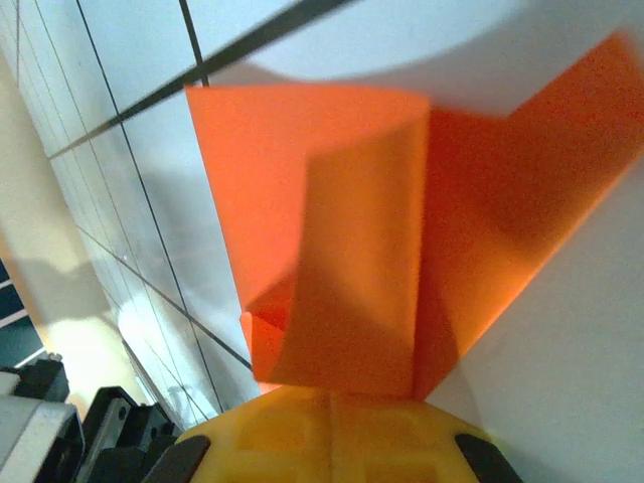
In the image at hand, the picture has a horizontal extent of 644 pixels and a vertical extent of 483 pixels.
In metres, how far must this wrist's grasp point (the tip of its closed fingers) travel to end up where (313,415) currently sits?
0.024

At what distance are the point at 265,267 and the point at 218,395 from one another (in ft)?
0.466

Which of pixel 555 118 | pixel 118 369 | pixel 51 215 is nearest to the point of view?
pixel 555 118

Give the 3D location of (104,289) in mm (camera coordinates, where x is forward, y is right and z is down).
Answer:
(614, -338, 68)

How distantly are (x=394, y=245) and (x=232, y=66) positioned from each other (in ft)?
0.168

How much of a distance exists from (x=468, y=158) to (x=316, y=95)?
0.029 m

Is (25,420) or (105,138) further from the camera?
(105,138)

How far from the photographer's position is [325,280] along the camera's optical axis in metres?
0.084

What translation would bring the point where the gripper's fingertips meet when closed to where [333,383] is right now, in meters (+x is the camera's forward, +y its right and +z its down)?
(-0.012, 0.000, -0.006)

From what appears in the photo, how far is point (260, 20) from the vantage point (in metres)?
0.071

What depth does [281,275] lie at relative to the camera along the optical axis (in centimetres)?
10.0

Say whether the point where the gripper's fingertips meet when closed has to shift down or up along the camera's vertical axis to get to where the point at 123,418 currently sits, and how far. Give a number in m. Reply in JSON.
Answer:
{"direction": "down", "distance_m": 0.052}

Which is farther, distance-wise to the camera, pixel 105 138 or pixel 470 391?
pixel 105 138

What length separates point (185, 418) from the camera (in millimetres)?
378

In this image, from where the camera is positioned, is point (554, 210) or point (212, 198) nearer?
point (554, 210)

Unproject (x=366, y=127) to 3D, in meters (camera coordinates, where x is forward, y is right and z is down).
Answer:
(0.064, 0.007, -0.019)

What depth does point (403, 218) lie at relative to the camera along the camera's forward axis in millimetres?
66

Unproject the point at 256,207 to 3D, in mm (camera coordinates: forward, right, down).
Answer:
(97, -16, -9)

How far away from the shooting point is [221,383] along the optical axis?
0.663 ft

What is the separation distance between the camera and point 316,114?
7.0cm

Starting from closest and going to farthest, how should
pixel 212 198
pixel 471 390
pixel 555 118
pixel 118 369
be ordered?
pixel 555 118 < pixel 471 390 < pixel 212 198 < pixel 118 369

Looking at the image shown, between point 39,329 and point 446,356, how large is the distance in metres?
0.764

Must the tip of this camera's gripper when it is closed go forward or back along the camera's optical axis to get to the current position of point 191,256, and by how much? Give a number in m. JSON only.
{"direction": "forward", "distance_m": 0.066}

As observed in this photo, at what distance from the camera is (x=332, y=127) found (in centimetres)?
6.8

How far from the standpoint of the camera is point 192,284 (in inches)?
6.93

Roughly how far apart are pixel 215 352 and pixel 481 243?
15.8 cm

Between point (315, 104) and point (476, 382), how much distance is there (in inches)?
2.07
